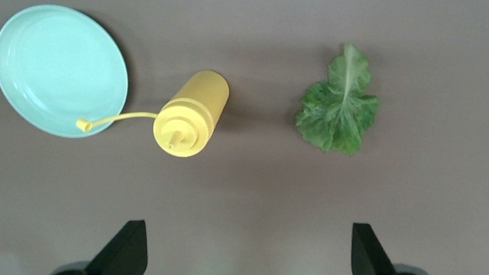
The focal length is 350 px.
distance gripper fingertips→the lettuce leaf (centimetres)? Digits only.
Answer:
37.7
Tell me the gap between the fingertips and the yellow squeeze bottle at (184, 125). Use centimetres. Digits only.
Answer:
22.7
